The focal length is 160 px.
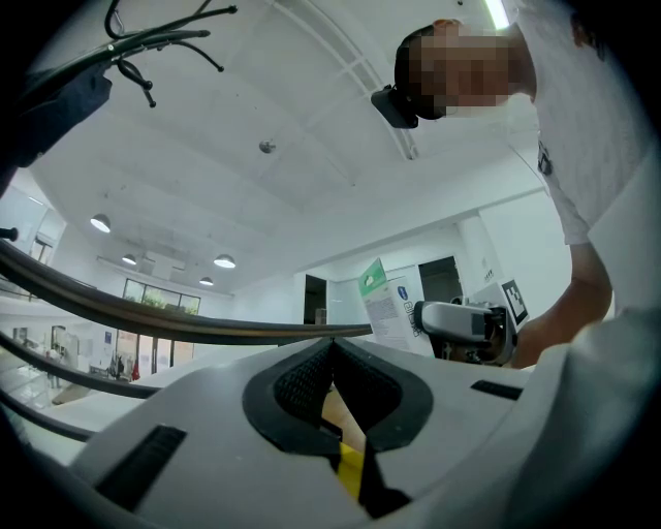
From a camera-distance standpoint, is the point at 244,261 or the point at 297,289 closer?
the point at 297,289

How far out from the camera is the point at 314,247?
131.43 inches

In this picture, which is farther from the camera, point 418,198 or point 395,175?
point 395,175

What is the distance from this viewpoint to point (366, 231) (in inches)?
103.32

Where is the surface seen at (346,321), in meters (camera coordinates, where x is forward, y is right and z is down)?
(4.721, 0.458, 1.819)

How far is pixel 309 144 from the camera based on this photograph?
2303 mm

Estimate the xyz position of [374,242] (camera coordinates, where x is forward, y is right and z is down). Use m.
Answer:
(2.494, 0.694, -0.354)

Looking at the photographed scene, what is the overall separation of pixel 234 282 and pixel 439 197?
6.96 meters

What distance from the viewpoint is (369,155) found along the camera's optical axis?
254.6cm

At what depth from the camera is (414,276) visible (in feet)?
12.65

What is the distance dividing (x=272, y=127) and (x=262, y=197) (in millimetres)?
1715

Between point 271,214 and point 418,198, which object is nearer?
point 418,198

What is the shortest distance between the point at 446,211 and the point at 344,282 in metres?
3.73

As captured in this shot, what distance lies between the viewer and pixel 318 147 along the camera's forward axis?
7.736 ft

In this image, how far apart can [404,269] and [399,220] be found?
2166 mm

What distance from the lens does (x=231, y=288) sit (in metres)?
5.93

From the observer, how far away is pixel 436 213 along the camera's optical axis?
6.346ft

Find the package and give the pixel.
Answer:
(384,303)
